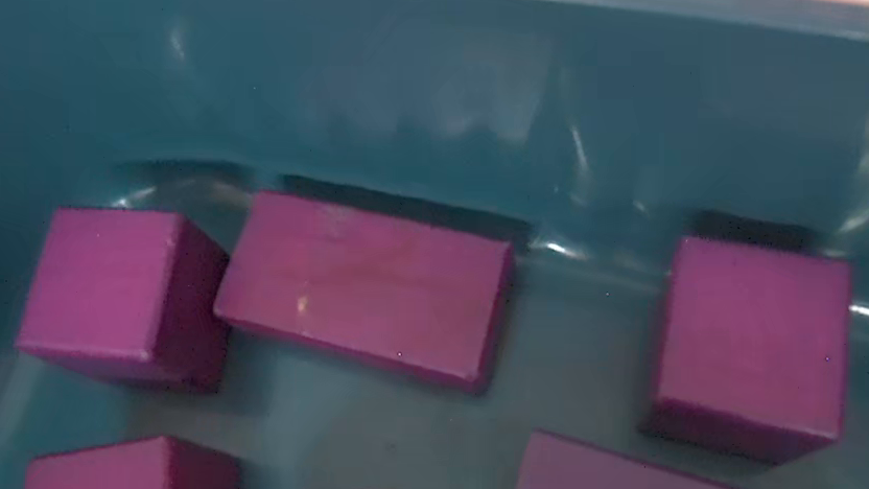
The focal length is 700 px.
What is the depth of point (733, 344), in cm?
11.9
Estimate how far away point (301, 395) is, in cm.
15.9
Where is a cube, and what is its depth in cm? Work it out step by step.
Location: (117, 310)
Endpoints: (33, 282), (211, 305)
Size in pixels = √((211 − 33)² + (305 − 282)²) = 179 px
Actual size ≈ 3.6 cm
Depth = focal length × actual size / size in pixels = 700 × 3.6 / 179 = 14.1 cm
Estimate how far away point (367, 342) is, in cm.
14.6
